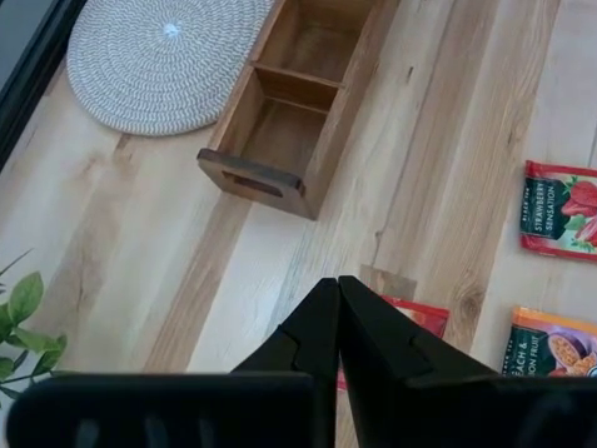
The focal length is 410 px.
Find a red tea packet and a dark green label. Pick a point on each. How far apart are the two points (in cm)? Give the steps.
Red tea packet: pixel (582, 202), depth: about 27.2 cm
Dark green label: pixel (546, 193), depth: about 27.8 cm
Gap in the image plane: about 2.2 cm
Depth gap = 27.8 - 27.2 = 0.6 cm
Distance = sqrt(gap in the image plane^2 + depth gap^2) = sqrt(2.2^2 + 0.6^2) = 2.3 cm
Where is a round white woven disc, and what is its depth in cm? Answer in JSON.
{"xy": [159, 48], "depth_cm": 35.1}
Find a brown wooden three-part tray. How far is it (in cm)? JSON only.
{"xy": [338, 33], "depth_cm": 32.8}
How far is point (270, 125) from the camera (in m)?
0.317
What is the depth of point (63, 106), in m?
0.357
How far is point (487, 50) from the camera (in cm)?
31.6
